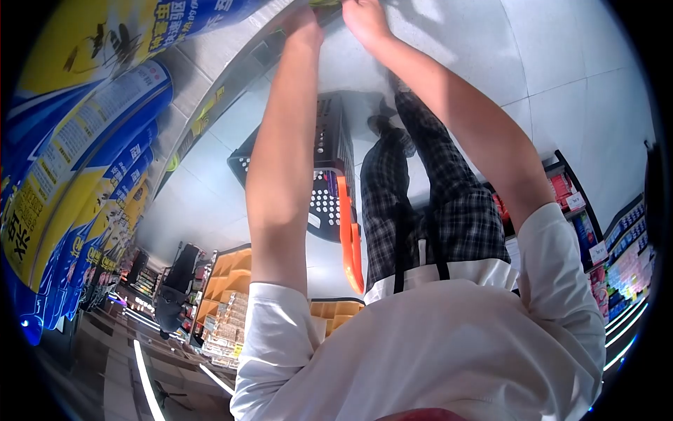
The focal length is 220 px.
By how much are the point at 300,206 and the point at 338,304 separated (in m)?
0.589

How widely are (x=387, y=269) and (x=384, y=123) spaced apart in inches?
30.41

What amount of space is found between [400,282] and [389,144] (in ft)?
1.973

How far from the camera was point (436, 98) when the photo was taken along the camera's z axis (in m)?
0.215

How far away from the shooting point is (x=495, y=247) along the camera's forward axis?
369mm

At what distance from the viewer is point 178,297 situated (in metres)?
2.339

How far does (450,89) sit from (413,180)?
116.8 centimetres

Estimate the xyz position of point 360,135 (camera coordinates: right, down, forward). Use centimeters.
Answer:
(17.0, -35.1, 117.5)

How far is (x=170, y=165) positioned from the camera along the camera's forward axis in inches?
19.63

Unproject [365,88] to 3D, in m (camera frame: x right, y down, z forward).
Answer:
(0.168, -0.527, 0.944)

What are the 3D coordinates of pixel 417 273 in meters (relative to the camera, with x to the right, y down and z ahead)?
(0.193, 0.167, 0.433)

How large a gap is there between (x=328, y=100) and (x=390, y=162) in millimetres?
404

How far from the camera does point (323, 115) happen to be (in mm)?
776

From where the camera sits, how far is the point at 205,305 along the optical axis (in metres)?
2.384

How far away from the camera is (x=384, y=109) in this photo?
101.3cm

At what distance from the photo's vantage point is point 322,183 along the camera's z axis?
101.1cm

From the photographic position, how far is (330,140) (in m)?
0.647

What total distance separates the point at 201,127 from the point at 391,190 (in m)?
0.642
